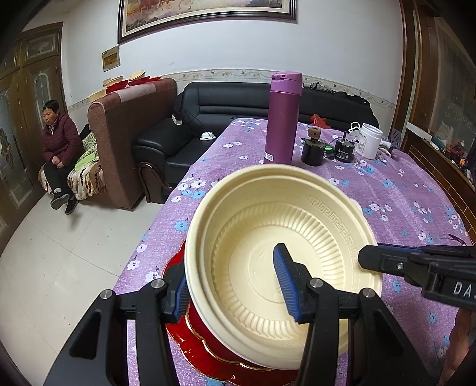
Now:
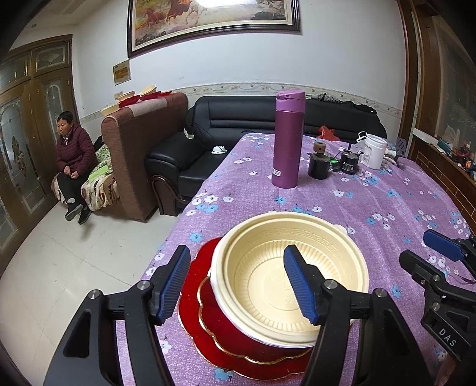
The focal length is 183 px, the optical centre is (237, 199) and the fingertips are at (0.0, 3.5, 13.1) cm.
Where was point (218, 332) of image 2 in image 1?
[207, 335]
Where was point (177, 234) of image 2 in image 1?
[160, 222]
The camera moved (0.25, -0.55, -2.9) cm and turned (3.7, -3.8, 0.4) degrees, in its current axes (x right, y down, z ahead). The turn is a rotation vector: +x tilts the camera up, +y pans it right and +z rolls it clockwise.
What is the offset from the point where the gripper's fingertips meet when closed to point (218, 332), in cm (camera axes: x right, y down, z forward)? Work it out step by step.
In image 1: (207, 335)
Lens distortion: large, but it has little effect on this depth
Without the rotation = (207, 335) rotated by (-3.7, 3.8, -0.4) degrees = (219, 353)
Disparity in y = 353 − 332 = 21 px
Pixels from centre = 353 − 199 = 154 px
Depth = (focal length × move down − pixels from centre × move ahead) ÷ disparity = (183 × (-0.55) − 154 × (-2.9)) ÷ 21 = (-100.65 − (-446.6)) ÷ 21 = 345.95 ÷ 21 = 16.5 cm
Right of the camera ≈ -2.1 cm
Down from the camera ≈ 14.9 cm
Offset = (right, down, depth) − fingertips = (-2.1, 14.9, 16.5) − (0.0, 3.5, 13.1) = (-2.1, 11.4, 3.4) cm
Between the fingers? no
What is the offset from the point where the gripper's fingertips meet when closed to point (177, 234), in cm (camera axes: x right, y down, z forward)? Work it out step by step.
In image 1: (160, 222)
Lens distortion: small
Without the rotation = (160, 222) rotated by (-3.7, 3.8, -0.4) degrees = (173, 234)
Disparity in x = 173 − 177 = -4 px, too small to triangulate
Estimated depth ≈ 30.6 cm
Right of the camera ≈ -10.6 cm
Down from the camera ≈ 6.0 cm
Offset = (right, down, depth) − fingertips = (-10.6, 6.0, 30.6) − (0.0, 3.5, 13.1) = (-10.6, 2.5, 17.5) cm
Between the fingers? no
